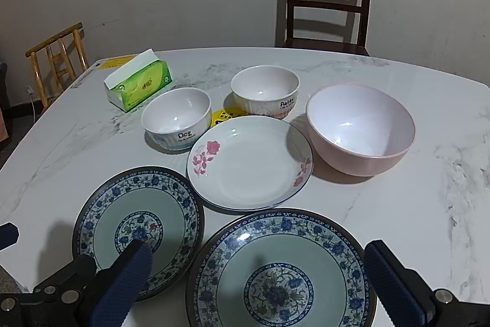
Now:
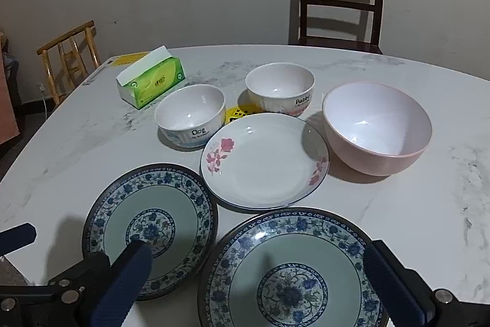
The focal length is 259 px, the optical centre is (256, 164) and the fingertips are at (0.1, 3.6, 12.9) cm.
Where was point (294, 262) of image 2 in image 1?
[279, 262]
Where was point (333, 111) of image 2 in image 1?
[317, 114]
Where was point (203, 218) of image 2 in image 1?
[190, 219]
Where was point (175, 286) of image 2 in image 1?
[164, 287]
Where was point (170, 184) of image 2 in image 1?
[157, 187]
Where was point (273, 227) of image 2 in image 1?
[259, 228]
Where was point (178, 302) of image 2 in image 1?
[167, 302]
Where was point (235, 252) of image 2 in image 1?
[221, 252]
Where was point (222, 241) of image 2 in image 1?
[209, 242]
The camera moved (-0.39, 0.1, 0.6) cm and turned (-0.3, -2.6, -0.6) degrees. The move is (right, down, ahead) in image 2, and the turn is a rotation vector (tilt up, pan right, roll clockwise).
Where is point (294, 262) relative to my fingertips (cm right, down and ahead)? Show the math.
In image 1: (279, 262)
Lens distortion: small
Corrected for the turn = (279, 262) rotated by (0.3, 2.6, 0.6) degrees = (290, 261)
Disparity in x = 290 - 294 = -4 px, too small to triangulate
Depth: about 26.1 cm
Right of the camera: about 4.0 cm
Down from the camera: about 10.5 cm
From the fingertips = (right, down, depth) - fingertips = (4.0, 10.5, 26.1) - (0.1, 3.6, 12.9) = (3.9, 6.9, 13.2) cm
Is that point where the fingertips would close? no
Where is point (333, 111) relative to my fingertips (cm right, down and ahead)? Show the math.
In image 1: (317, 114)
Lens distortion: small
Corrected for the turn = (317, 114) rotated by (0.3, 2.6, 0.6) degrees = (330, 113)
Disparity in x = 330 - 333 = -3 px, too small to triangulate
Depth: about 33.5 cm
Right of the camera: about 10.4 cm
Down from the camera: about -7.0 cm
From the fingertips = (right, down, depth) - fingertips = (10.4, -7.0, 33.5) - (0.1, 3.6, 12.9) = (10.3, -10.6, 20.6) cm
Is that point where the fingertips would close? no
